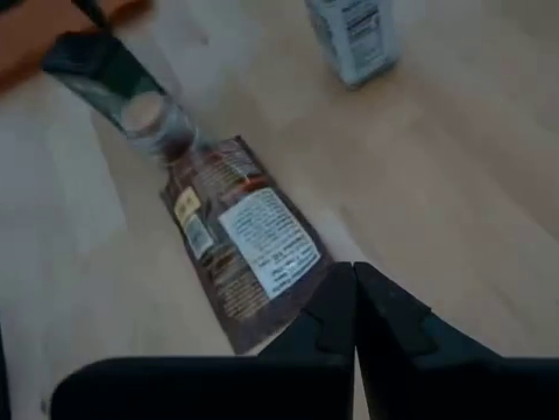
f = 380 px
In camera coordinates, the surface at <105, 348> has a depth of 25.4cm.
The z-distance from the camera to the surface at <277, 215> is 23.7cm.
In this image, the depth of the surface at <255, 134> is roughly 28.2cm.
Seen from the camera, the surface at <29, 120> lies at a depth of 38.7cm.
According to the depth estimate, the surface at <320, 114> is 26.9cm from the camera.
